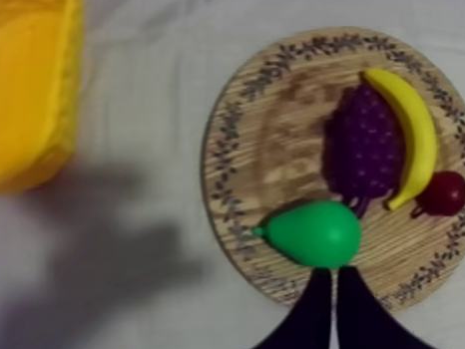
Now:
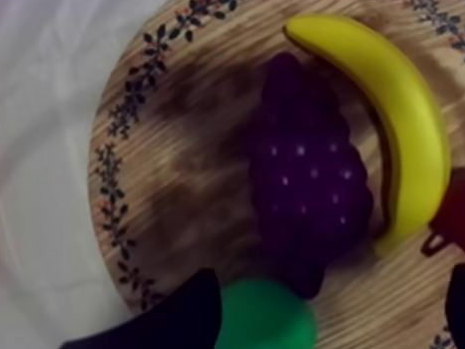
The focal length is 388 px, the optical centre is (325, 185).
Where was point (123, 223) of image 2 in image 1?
[230, 155]
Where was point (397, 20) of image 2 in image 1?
[416, 86]
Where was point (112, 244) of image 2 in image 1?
[216, 168]
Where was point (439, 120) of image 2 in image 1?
[435, 137]
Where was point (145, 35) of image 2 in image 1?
[280, 45]
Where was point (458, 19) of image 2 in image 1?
[446, 93]
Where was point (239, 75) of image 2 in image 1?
[330, 90]
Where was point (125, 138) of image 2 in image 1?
[250, 101]
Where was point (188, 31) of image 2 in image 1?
[308, 54]
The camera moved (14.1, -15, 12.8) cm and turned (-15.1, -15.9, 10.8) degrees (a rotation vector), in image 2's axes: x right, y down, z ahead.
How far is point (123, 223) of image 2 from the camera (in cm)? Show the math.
In image 1: (230, 155)
Lens distortion: too large to triangulate
Depth by eye: about 25.0 cm
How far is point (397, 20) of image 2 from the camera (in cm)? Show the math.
In image 1: (416, 86)
Lens distortion: too large to triangulate
Depth by eye: about 23.0 cm
